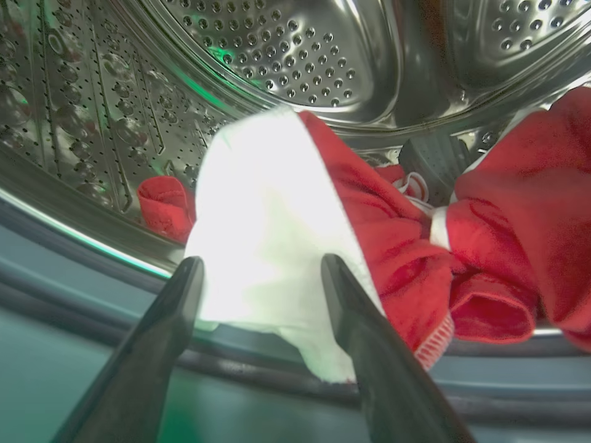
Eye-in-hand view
- camera depth of the spot at pixel x=48, y=253 (cm): 10.4
- the spot at pixel x=48, y=253 to the spot at pixel x=50, y=271 straight line (cm): 0.8
- estimated 3D distance, the spot at pixel x=20, y=250 to the spot at pixel x=12, y=283 (cm): 1.3
- the spot at pixel x=65, y=395 camera depth (cm): 8.3
- true distance the spot at pixel x=29, y=261 to the spot at pixel x=65, y=395 (cm): 5.1
- the spot at pixel x=50, y=271 depth (from camera) (cm): 10.2
